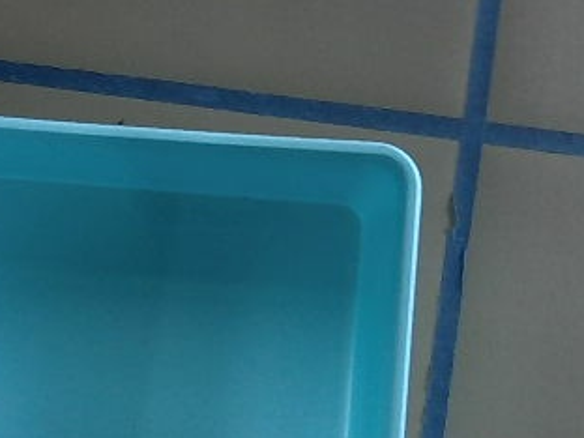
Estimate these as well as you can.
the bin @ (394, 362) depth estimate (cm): 30.4
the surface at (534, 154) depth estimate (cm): 39.9
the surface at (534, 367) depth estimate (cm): 39.1
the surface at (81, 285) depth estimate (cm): 39.4
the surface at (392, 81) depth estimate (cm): 40.2
